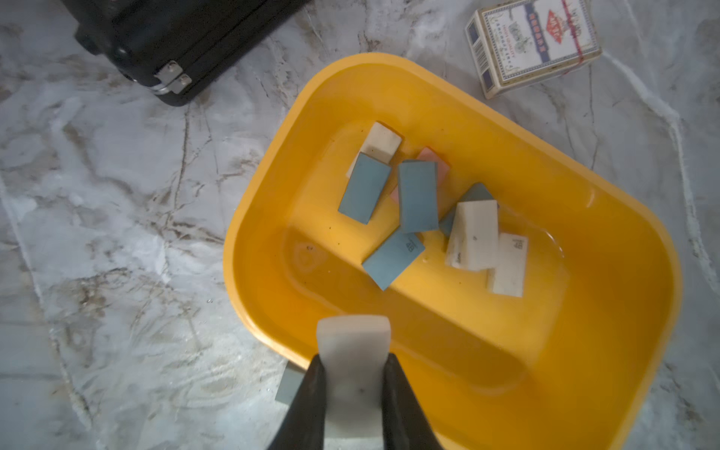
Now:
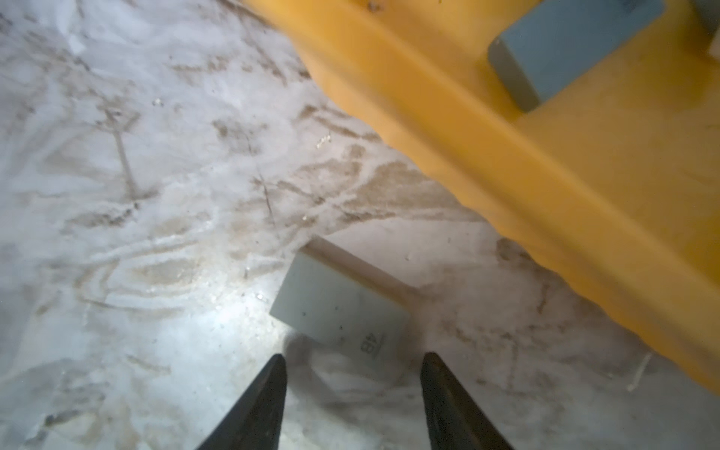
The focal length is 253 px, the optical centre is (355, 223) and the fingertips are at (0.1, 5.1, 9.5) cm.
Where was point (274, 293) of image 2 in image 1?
[276, 387]
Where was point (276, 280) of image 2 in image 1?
[276, 380]
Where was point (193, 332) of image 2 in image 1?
[235, 414]
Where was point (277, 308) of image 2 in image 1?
[278, 396]
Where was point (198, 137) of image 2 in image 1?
[231, 315]
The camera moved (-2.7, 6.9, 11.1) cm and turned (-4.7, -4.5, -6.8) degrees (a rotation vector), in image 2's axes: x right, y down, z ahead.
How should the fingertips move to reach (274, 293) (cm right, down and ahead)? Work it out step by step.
Same point in image 1: (276, 387)
Lens distortion: small, but non-square pixels can throw off triangulation
Depth ≈ 9.7 cm
Right of the camera ≈ -3.1 cm
Down from the camera ≈ 2.5 cm
From the fingertips = (right, down, depth) - fingertips = (-3.1, 2.5, 9.7) - (0.1, 5.1, 9.5) = (-3.2, -2.6, 0.2) cm
Would the fingertips close on that exact spot? no
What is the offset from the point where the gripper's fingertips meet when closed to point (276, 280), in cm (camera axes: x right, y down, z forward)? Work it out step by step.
Same point in image 1: (276, 380)
Lens distortion: small, but non-square pixels can throw off triangulation
Depth ≈ 9.7 cm
Right of the camera ≈ -3.0 cm
Down from the camera ≈ 2.0 cm
From the fingertips = (right, down, depth) - fingertips = (-3.0, 2.0, 9.7) - (0.1, 5.1, 9.5) = (-3.1, -3.1, 0.2) cm
Would the fingertips close on that exact spot? no
